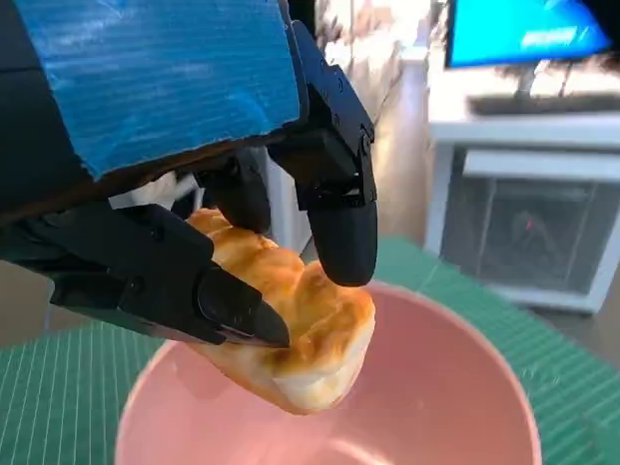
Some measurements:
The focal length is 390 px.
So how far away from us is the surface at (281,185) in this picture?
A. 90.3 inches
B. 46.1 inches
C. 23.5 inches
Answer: B
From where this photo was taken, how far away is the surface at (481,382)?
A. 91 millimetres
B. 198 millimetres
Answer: B
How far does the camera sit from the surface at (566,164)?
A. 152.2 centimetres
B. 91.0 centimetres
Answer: B
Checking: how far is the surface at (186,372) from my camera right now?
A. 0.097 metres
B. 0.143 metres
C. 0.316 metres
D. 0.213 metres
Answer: D
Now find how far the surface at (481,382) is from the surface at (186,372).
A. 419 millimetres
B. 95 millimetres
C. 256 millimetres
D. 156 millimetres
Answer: D
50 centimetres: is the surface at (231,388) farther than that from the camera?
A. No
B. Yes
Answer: A
